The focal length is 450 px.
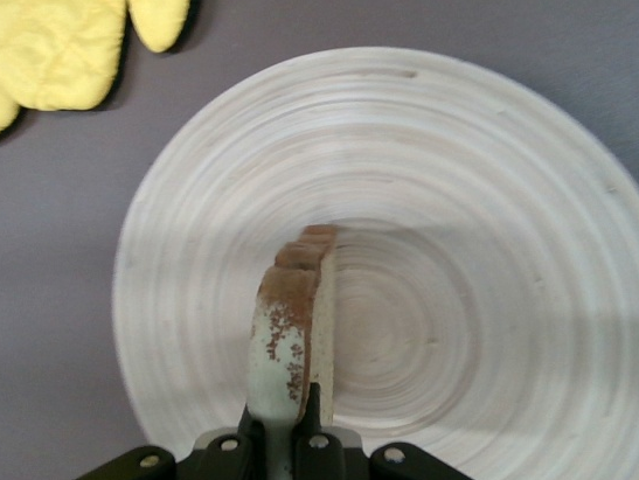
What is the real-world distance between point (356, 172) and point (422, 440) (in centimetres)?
16.0

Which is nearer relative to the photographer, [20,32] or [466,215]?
[466,215]

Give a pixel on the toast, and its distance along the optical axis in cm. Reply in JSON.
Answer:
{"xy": [290, 335], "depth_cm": 12.8}

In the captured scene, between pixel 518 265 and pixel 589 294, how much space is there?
0.113 feet

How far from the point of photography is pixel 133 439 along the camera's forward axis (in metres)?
0.34

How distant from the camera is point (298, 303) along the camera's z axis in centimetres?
13.7

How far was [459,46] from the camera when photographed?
9.74 inches

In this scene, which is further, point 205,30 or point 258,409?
point 205,30

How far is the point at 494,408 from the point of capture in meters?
0.24

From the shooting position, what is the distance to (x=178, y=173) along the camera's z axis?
0.26 m

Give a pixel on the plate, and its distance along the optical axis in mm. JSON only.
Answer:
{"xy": [499, 195], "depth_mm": 226}

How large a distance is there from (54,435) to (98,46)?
306mm

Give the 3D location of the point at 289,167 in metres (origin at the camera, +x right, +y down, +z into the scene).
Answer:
(-0.017, -0.041, 0.257)

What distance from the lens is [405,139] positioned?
0.23 meters

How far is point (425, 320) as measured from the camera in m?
0.26

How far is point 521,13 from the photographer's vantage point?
23.6 cm

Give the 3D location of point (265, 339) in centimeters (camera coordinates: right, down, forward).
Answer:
(-1.5, 2.8, 12.8)

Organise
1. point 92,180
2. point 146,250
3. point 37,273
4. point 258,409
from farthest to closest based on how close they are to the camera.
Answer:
point 37,273 > point 92,180 > point 146,250 > point 258,409

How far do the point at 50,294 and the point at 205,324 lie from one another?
0.490ft
